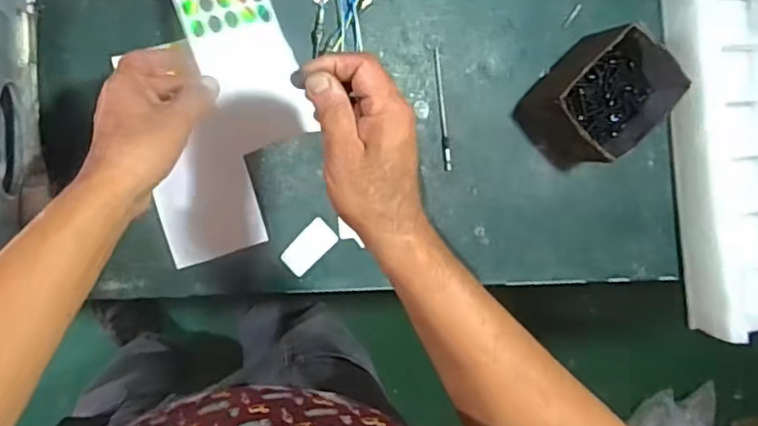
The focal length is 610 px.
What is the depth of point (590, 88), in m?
0.670
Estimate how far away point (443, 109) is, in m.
0.731
